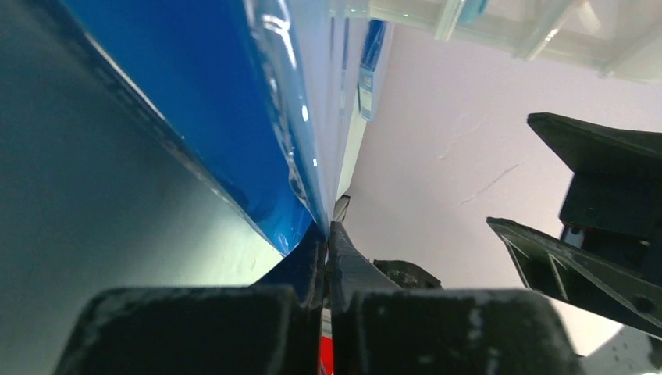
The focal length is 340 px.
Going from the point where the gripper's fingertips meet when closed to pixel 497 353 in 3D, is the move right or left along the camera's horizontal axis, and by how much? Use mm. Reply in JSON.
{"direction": "right", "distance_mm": 17}

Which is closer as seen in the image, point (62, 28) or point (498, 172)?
point (62, 28)

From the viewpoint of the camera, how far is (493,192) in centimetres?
67.1

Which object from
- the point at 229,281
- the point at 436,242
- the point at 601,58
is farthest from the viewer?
the point at 436,242

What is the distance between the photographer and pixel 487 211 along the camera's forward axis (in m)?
0.677

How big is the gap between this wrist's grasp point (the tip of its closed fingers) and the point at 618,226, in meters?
0.193

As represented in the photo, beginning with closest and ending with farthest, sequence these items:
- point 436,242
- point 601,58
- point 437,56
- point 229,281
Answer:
point 229,281 → point 601,58 → point 437,56 → point 436,242

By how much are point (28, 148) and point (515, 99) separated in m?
0.728

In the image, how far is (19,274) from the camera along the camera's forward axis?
0.058m

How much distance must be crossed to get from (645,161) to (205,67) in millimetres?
240

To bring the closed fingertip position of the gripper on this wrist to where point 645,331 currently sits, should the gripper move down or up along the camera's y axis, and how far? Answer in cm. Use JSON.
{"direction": "down", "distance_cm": 5.9}

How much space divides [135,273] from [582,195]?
269 millimetres

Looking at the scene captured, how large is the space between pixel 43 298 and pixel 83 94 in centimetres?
4.0

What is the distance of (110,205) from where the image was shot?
74 millimetres

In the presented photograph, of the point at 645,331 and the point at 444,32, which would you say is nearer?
the point at 645,331

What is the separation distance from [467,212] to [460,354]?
707mm

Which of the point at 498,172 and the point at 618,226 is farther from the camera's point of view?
the point at 498,172

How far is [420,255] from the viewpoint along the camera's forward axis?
28.18 inches

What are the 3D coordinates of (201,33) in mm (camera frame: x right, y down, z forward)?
(-31, -37, 79)

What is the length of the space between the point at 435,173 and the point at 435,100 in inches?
5.70

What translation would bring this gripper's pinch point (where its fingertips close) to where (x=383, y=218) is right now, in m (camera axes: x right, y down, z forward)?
(0.111, 0.045, 0.569)

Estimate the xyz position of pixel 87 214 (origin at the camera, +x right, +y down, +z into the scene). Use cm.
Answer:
(-5.0, 0.5, 6.8)

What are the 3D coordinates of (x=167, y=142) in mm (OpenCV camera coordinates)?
(-43, -12, 87)

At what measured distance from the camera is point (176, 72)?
77 millimetres

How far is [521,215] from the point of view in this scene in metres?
0.665

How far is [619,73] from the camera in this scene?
9.59 inches

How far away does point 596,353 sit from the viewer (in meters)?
0.388
